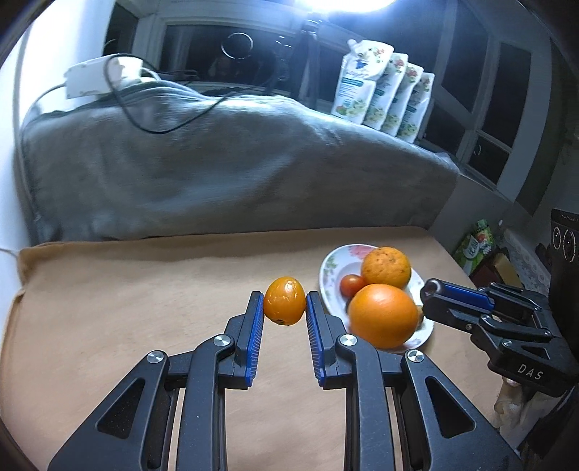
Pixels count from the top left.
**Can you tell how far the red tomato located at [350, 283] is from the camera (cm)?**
27.6

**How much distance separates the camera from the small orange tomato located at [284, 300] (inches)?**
4.5

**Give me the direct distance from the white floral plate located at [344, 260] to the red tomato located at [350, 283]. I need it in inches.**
1.9

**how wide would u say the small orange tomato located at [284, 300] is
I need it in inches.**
0.9

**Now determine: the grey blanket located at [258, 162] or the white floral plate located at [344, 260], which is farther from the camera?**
white floral plate

